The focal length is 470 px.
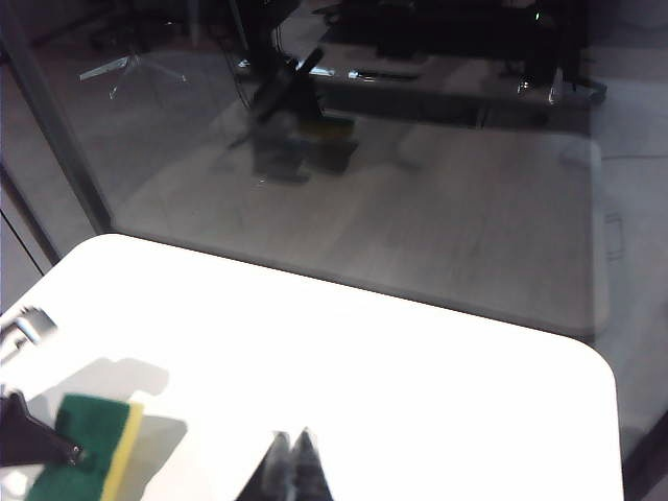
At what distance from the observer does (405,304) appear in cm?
58.8

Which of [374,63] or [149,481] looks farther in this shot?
[374,63]

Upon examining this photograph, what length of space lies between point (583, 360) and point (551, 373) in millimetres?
43

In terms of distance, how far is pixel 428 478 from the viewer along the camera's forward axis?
435 mm

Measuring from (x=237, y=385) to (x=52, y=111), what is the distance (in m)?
0.473

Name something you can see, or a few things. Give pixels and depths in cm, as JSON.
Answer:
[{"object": "sponge", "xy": [95, 450], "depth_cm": 41.4}, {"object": "table", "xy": [397, 365], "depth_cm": 52.4}]

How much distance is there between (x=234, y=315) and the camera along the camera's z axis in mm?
586

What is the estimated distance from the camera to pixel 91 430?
1.383 ft

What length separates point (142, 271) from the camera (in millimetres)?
651

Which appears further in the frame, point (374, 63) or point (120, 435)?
point (374, 63)

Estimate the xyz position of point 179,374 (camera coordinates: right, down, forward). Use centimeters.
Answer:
(-17.9, 13.9, 52.8)

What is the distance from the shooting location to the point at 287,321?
1.888 feet

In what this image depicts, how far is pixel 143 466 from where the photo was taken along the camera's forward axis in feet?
1.496

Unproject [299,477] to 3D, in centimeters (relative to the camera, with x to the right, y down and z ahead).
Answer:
(-0.7, 3.9, 8.2)

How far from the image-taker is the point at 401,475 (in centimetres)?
43.8

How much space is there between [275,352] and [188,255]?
8.59 inches

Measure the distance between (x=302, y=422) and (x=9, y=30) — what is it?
59.4 centimetres

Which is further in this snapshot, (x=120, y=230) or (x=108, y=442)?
(x=120, y=230)
